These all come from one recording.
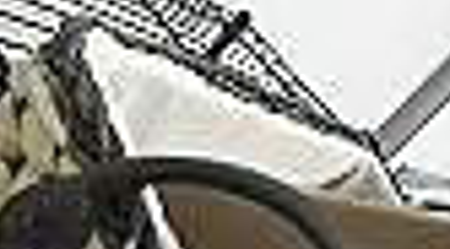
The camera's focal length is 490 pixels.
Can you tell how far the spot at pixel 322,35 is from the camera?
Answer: about 1093 millimetres
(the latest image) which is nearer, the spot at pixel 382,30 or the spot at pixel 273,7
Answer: the spot at pixel 273,7
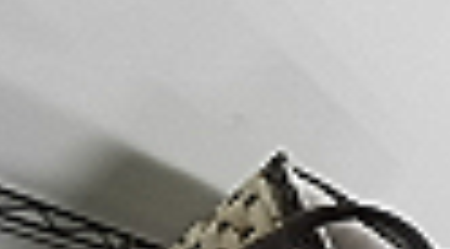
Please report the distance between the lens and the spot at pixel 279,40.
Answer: about 483 millimetres
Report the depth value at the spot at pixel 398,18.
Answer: about 523 millimetres
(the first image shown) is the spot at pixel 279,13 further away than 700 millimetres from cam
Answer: yes
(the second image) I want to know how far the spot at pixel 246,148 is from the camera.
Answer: about 542 millimetres
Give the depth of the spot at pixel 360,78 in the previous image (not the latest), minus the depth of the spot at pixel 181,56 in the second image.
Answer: 914 millimetres
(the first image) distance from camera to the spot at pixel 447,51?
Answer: about 1604 millimetres
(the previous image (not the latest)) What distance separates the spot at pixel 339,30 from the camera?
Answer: about 1119 millimetres
